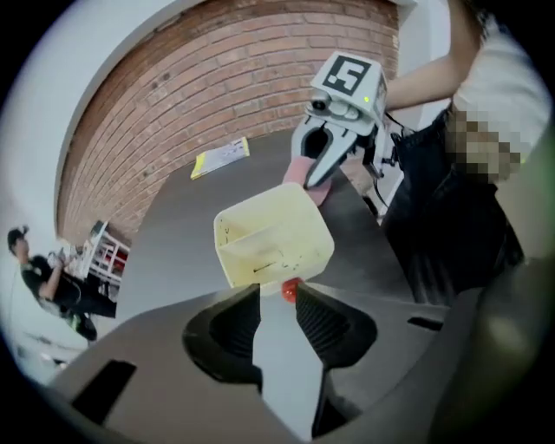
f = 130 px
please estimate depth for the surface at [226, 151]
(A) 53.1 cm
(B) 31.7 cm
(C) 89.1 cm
A
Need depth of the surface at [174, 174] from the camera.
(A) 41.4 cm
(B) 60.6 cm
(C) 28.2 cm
B
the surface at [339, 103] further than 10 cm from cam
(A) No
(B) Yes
B
